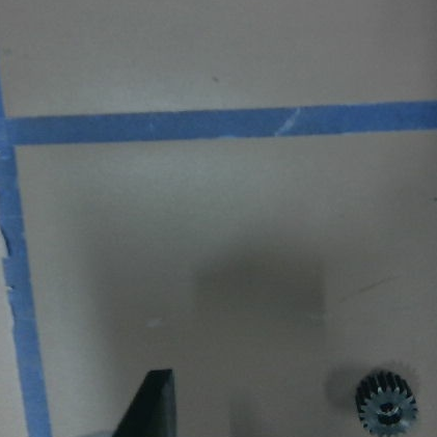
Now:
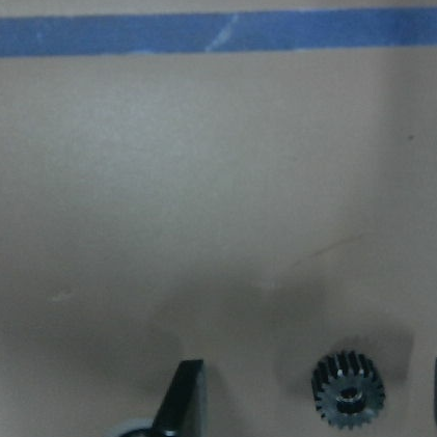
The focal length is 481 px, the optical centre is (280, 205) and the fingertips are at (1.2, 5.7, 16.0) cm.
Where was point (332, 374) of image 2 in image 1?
[373, 390]
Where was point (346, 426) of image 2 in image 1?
[384, 435]
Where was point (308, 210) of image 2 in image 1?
[353, 256]
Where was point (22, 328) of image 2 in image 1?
[123, 347]
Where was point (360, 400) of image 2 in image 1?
[396, 413]
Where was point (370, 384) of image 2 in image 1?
[404, 400]
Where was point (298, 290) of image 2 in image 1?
[344, 321]
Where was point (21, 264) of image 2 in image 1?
[126, 295]
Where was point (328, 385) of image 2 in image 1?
[370, 400]
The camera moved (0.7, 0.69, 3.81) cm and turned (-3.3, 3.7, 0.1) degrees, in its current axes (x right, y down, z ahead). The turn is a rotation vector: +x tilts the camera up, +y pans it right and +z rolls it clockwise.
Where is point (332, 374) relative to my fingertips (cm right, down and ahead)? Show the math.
Match in image 1: (373, 390)
Lens distortion: small
With the camera's turn undone = (373, 390) rotated by (3.3, -3.7, -0.1) degrees = (340, 357)
Disparity in y = 357 - 374 = -17 px
Pixels from centre = 357 - 205 = 152 px
Depth = (focal length * move down - pixels from centre * move ahead) / disparity = (481 * 0.69 - 152 * 3.81) / (-17) = (331.89 - 579.12) / (-17) = -247.23 / (-17) = 14.5 cm
Right of the camera = (x - centre x) * depth / focal length = (332 - 280) * 14.5 / 481 = 1.6 cm
Down from the camera = (y - centre y) * depth / focal length = (374 - 205) * 14.5 / 481 = 5.1 cm
Offset = (right, down, depth) - fingertips = (1.6, 5.1, 14.5) - (1.2, 5.7, 16.0) = (0.4, -0.6, -1.5) cm
Would the fingertips close on that exact spot? yes
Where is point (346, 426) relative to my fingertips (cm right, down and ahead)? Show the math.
Match in image 1: (384, 435)
Lens distortion: small
With the camera's turn undone = (384, 435) rotated by (3.3, -3.7, -0.1) degrees = (350, 399)
Disparity in y = 399 - 426 = -27 px
Pixels from centre = 399 - 205 = 194 px
Depth = (focal length * move down - pixels from centre * move ahead) / disparity = (481 * 0.69 - 194 * 3.81) / (-27) = (331.89 - 739.14) / (-27) = -407.25 / (-27) = 15.1 cm
Right of the camera = (x - centre x) * depth / focal length = (346 - 280) * 15.1 / 481 = 2.1 cm
Down from the camera = (y - centre y) * depth / focal length = (426 - 205) * 15.1 / 481 = 6.9 cm
Offset = (right, down, depth) - fingertips = (2.1, 6.9, 15.1) - (1.2, 5.7, 16.0) = (0.9, 1.2, -0.9) cm
Would the fingertips close on that exact spot? maybe
